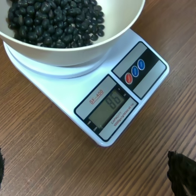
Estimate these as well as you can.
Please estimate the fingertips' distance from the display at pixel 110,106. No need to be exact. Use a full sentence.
Measured from the fingertips, the display at pixel 110,106 is 0.13 m away.
